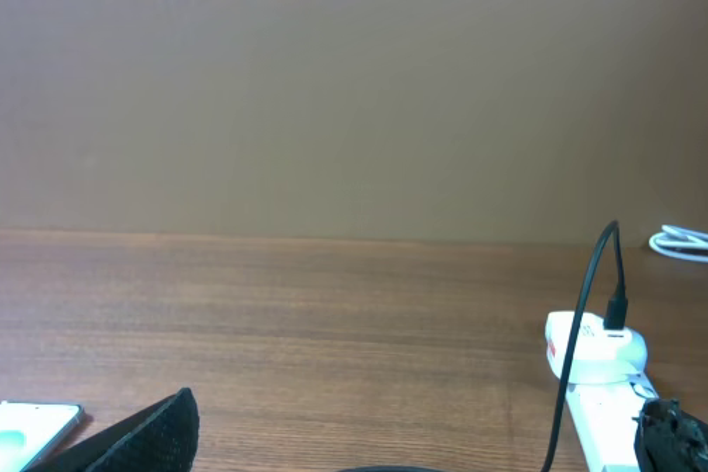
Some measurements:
The phone lies ahead of the gripper tips, along the gripper axis, by 16.2 cm.
Taken left-right from the claw, the phone is located 27.9 cm left.
For the jaws to point directly at the phone, the camera frame direction is down.
